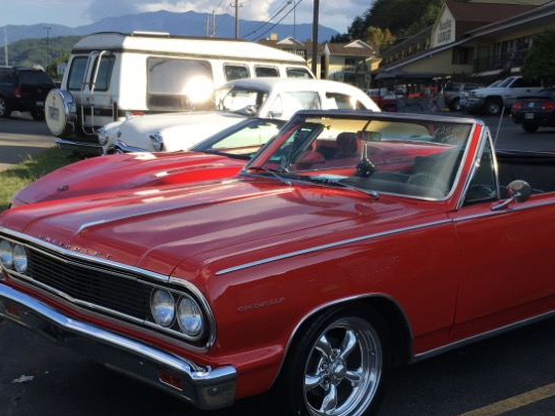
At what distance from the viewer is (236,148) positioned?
8.30 m

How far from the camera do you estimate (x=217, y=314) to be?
3.20 m

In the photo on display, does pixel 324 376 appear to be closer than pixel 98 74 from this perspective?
Yes

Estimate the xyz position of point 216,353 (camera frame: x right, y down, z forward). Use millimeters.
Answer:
(-246, 588, 3272)

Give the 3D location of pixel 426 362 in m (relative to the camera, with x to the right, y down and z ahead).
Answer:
(0.92, 0.95, 4.96)

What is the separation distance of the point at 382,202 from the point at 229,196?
2.77ft

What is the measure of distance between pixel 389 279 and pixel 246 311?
0.79m

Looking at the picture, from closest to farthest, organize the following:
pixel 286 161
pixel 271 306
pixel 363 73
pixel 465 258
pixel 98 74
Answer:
pixel 271 306, pixel 465 258, pixel 286 161, pixel 98 74, pixel 363 73

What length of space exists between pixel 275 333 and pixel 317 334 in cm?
22

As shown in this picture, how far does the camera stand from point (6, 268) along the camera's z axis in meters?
4.42

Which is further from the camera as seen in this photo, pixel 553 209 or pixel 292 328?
pixel 553 209

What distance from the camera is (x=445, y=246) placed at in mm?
3986

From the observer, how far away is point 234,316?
3.24m

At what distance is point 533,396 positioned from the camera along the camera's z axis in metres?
4.37

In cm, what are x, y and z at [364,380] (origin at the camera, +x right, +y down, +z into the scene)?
(42, 84, 389)

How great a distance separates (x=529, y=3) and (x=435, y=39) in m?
9.02

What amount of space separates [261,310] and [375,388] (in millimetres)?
905

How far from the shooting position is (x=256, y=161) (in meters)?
5.22

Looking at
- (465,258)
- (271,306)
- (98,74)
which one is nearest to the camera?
(271,306)

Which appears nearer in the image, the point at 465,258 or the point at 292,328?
the point at 292,328

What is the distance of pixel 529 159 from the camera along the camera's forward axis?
20.3 ft

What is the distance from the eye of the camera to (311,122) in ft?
16.8

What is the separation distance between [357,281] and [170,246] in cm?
83
